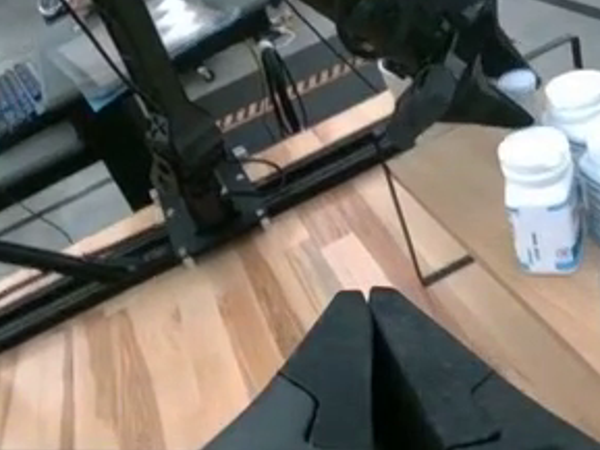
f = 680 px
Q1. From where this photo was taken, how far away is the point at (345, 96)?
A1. Roughly 304 cm.

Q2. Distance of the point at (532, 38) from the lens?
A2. The depth is 306 cm.

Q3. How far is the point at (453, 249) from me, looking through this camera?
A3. I'd say 70 cm.

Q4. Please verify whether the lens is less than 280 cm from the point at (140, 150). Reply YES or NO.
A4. YES

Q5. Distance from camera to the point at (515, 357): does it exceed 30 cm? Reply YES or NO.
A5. YES

